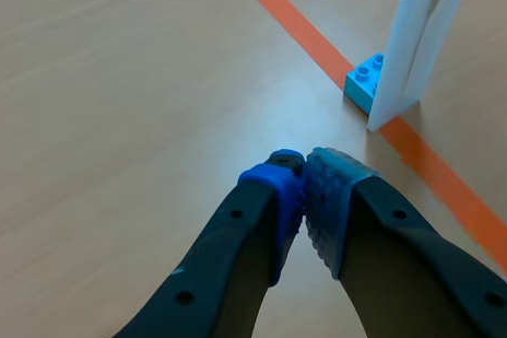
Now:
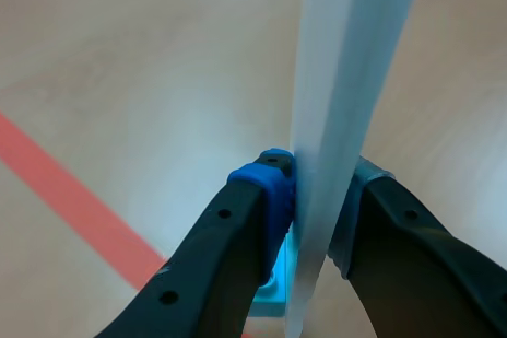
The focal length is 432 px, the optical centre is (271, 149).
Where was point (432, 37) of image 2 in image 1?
out of view
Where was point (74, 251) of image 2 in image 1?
[274, 28]
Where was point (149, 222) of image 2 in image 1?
[327, 21]
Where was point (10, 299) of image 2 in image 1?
[232, 47]
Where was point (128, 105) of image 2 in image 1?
out of view
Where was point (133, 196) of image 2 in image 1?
[317, 3]
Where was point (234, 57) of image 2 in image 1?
out of view
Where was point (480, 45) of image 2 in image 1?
out of view
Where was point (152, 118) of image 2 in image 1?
out of view
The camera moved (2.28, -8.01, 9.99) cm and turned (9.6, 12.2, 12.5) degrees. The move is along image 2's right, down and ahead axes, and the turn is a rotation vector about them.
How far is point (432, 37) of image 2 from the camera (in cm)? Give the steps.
Match in image 1: out of view, so can't triangulate
Depth by eye: about 33.7 cm
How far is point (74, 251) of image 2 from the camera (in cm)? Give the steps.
Match in image 1: (274, 28)
Lens distortion: small
Without the rotation = (274, 28) rotated by (-9.6, -12.2, -12.5) degrees = (164, 113)
Disparity in y = 113 - 251 = -138 px
Pixels from centre = 113 - 149 = -36 px
Depth = (focal length * move down - pixels from centre * move ahead) / disparity = (432 * (-8.01) - (-36) * 9.99) / (-138) = (-3460.32 - (-359.64)) / (-138) = -3100.68 / (-138) = 22.5 cm
